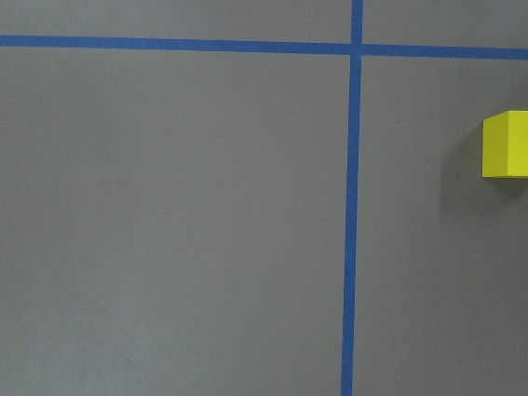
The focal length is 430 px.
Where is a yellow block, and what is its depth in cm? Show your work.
Position in the image: (527, 143)
Edges: (527, 111), (527, 178)
Apparent size = 178 - 111 = 67 px
True size ≈ 5.1 cm
Distance from the camera = focal length · true size / apparent size = 430 · 5.1 / 67 = 32.7 cm
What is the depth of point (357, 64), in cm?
38.1
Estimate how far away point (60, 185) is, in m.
0.379
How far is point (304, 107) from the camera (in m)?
0.381
